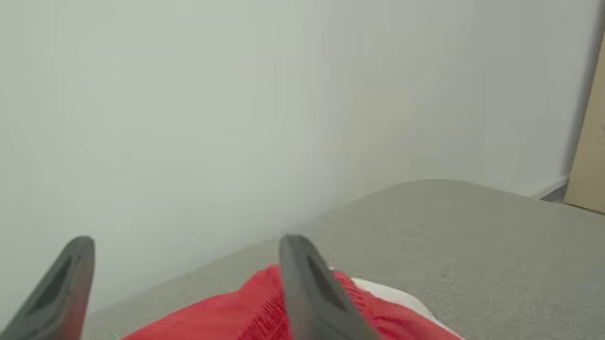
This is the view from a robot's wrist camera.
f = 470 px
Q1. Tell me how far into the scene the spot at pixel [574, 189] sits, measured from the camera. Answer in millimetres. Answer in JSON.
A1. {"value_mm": 1484}

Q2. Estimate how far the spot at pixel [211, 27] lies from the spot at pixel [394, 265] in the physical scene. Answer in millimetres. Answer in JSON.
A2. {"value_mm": 349}

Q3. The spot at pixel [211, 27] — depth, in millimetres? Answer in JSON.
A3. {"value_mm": 578}

